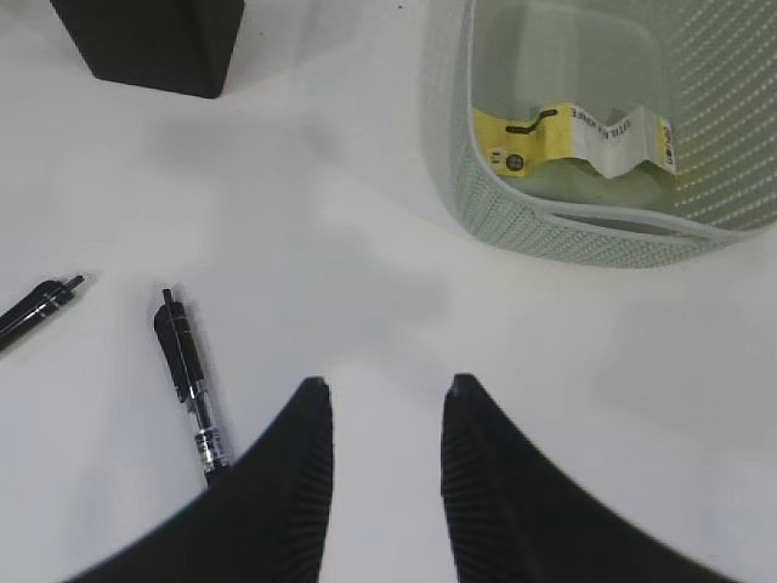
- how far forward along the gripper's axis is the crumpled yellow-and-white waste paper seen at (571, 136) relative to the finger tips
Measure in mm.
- 225 mm
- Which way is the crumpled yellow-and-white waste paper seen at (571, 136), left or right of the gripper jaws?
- right
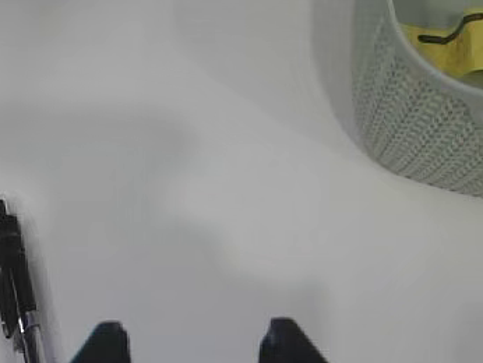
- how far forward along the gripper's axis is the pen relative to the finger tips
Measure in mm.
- 135 mm
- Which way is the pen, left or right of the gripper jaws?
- left
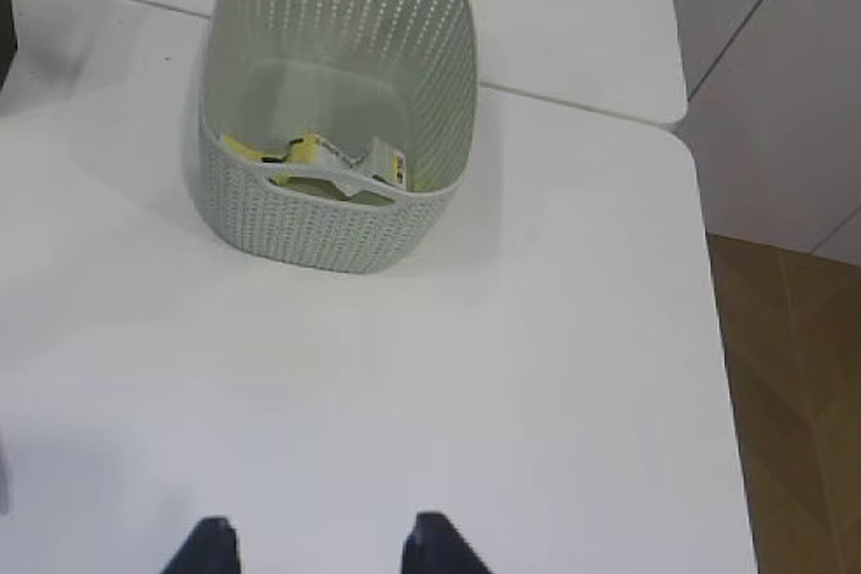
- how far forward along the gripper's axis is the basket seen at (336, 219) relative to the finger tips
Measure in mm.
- 351 mm
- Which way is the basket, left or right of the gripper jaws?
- right
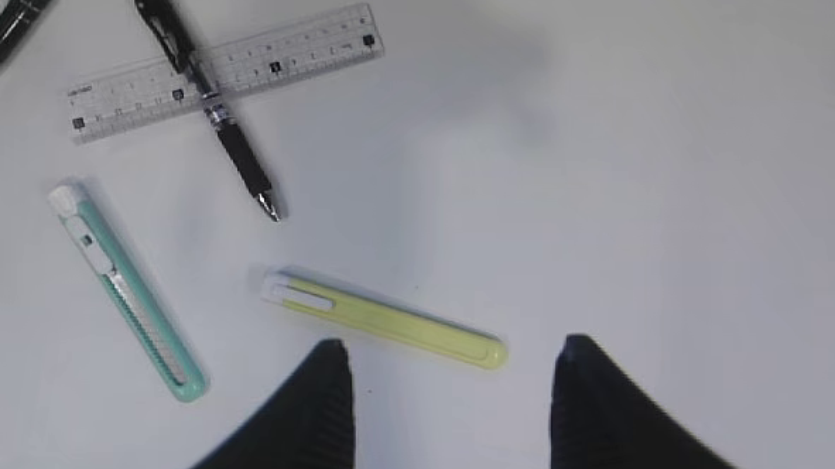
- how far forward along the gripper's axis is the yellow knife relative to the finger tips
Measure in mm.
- 199 mm
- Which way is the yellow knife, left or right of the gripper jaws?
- left
